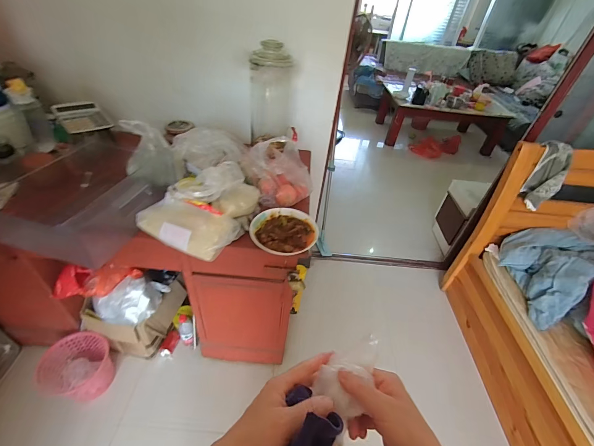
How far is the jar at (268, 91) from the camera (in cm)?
110.1
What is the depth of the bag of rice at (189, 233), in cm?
83.7
